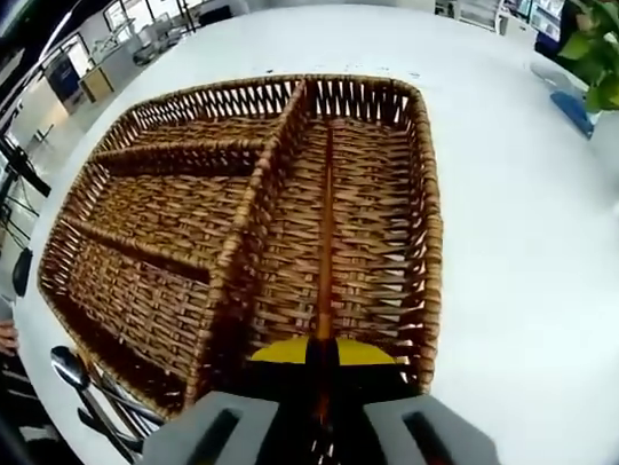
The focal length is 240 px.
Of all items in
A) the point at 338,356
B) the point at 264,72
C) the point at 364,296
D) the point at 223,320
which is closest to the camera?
the point at 338,356

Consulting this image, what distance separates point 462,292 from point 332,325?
9.2cm

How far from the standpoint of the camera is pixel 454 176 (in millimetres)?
176

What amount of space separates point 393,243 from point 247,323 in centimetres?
10.4

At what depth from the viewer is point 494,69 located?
0.27 metres

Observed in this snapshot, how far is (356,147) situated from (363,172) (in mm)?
29

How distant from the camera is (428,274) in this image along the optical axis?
95 mm

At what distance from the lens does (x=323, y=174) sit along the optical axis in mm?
179

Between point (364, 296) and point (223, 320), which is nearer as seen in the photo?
point (223, 320)

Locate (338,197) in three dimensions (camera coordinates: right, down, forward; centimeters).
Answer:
(2.0, -2.5, 16.9)

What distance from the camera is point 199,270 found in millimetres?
122

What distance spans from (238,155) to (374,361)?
0.498 feet

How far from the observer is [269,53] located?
1.067ft

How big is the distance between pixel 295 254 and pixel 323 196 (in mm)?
47

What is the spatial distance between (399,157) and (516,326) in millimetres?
164

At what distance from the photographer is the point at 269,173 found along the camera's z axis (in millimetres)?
142

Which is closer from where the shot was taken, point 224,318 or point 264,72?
point 224,318

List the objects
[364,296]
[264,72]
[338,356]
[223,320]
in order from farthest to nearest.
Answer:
[264,72], [364,296], [223,320], [338,356]

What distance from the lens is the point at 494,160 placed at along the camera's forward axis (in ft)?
0.59

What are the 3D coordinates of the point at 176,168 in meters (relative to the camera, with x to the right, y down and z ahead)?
(-0.123, -0.058, 0.194)

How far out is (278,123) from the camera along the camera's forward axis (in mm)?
148

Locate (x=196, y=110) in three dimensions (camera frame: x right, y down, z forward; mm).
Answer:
(-130, -138, 228)

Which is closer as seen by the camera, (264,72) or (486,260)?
(486,260)
